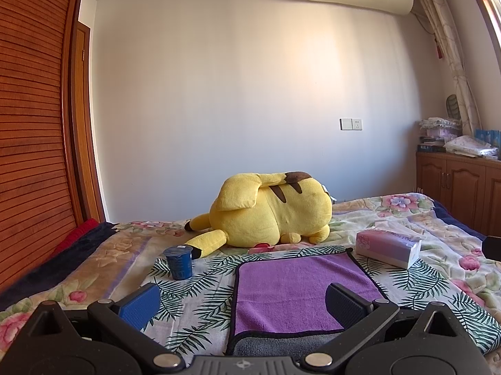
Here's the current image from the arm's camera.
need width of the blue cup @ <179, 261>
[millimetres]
51 millimetres

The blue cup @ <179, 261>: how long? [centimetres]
7.6 centimetres

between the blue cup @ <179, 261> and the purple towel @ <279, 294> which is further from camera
The blue cup

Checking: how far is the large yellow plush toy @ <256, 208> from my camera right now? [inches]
28.3 inches

